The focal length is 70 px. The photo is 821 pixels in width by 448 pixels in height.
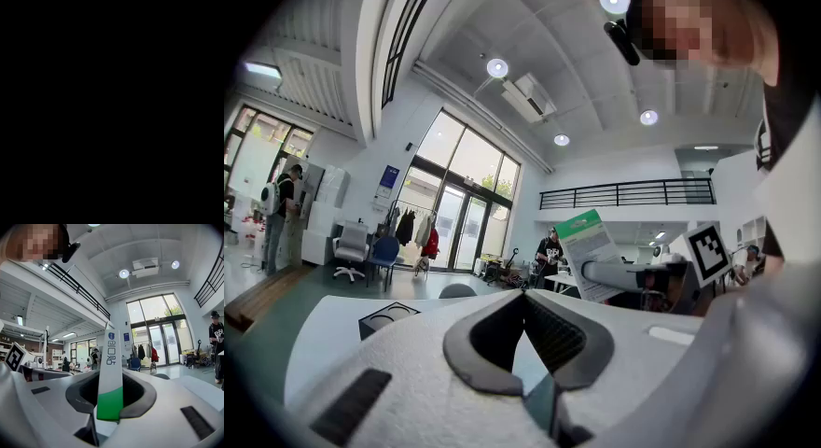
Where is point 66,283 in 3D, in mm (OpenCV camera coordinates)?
(-1542, -1783, 1617)

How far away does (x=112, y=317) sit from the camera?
4212 millimetres

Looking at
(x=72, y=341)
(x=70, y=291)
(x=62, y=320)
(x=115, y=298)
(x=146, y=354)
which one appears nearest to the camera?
(x=70, y=291)

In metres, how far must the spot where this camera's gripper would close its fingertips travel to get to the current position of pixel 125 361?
3.043

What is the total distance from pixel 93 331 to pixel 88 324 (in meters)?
1.160

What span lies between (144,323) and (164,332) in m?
1.240

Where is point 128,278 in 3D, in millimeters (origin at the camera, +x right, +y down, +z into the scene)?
(947, -3371, 3061)

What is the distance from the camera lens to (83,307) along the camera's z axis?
1970mm

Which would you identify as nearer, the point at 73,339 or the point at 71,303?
the point at 71,303

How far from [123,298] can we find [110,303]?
3.165ft

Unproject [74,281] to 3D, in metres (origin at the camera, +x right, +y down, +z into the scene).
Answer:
(-1.370, -2.022, 1.855)

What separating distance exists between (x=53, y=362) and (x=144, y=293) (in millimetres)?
8589

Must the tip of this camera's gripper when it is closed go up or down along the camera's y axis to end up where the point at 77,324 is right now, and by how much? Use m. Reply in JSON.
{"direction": "up", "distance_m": 0.533}

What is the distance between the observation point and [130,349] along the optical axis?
3434mm

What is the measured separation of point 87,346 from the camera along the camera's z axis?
4.721m

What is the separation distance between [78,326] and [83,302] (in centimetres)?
159.9

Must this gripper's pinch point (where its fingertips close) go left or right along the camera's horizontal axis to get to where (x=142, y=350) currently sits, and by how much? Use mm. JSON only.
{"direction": "right", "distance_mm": 1579}

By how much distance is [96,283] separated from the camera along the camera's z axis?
3174mm

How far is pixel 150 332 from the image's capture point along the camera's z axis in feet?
11.187

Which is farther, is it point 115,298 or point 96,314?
point 115,298

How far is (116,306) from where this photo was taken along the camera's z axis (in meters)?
4.313

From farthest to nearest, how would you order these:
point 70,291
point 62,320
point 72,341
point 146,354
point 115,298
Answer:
point 72,341, point 115,298, point 146,354, point 62,320, point 70,291

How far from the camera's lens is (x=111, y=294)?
4.363 m

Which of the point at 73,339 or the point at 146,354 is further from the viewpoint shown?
the point at 73,339

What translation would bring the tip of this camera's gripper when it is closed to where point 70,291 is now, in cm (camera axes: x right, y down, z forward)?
(-114.6, -129.4, 133.8)

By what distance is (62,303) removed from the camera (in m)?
1.372

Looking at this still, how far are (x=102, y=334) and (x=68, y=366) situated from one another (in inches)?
109.11
